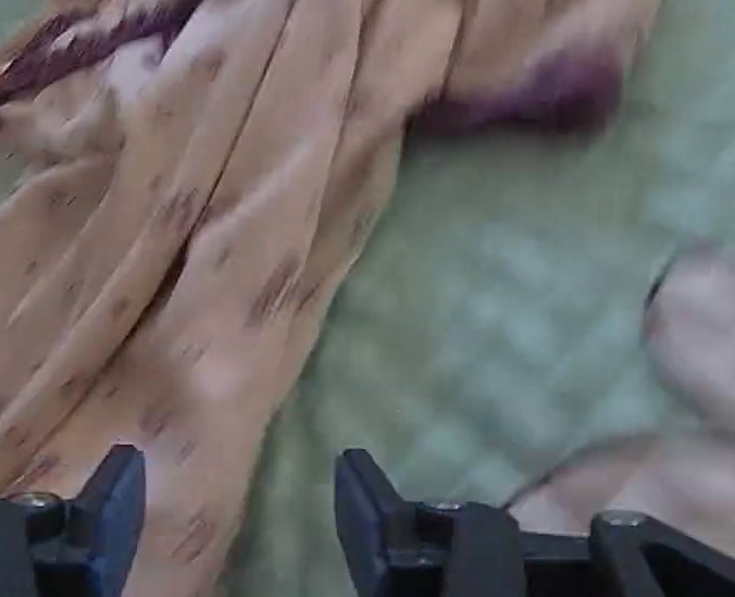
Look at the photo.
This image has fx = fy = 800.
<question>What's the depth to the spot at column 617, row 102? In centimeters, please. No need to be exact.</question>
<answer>I'd estimate 24 centimeters.</answer>
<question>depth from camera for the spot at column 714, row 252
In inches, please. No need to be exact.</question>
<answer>Looks like 8 inches.</answer>
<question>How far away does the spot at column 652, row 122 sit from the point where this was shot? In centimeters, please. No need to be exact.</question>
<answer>Somewhere near 23 centimeters.</answer>
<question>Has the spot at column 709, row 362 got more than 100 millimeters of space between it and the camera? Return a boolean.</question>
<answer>true</answer>
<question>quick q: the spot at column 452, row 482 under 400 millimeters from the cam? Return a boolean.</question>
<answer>true</answer>
